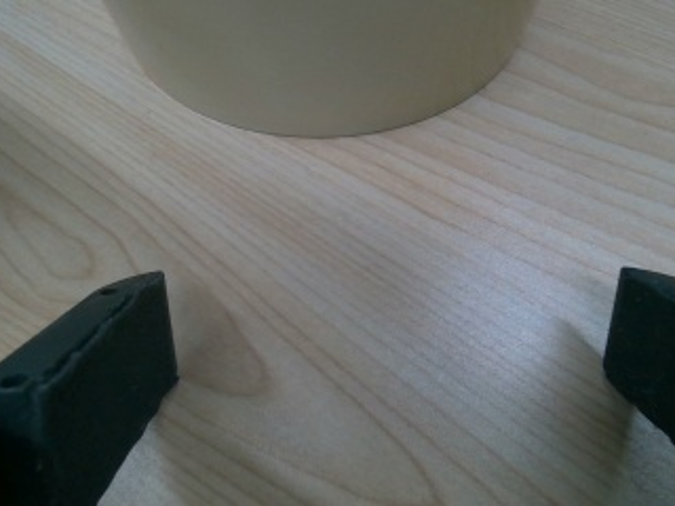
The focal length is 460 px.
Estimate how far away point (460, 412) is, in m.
0.09
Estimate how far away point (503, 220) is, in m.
0.11
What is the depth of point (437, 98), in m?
0.12
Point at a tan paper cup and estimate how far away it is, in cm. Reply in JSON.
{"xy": [290, 68], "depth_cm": 10.4}
